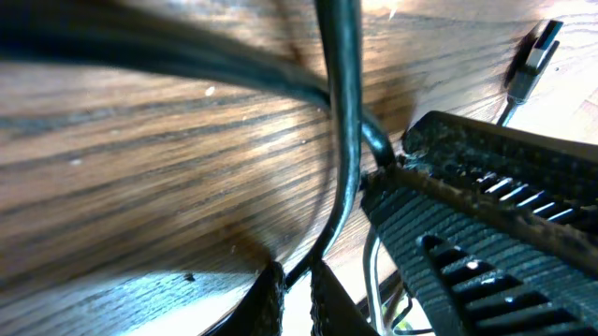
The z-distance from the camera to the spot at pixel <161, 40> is 31mm.
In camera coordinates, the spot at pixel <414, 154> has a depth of 93mm.
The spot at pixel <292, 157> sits 62mm from the camera.
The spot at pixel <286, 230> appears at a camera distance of 85mm.
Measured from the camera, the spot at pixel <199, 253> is 64mm away.
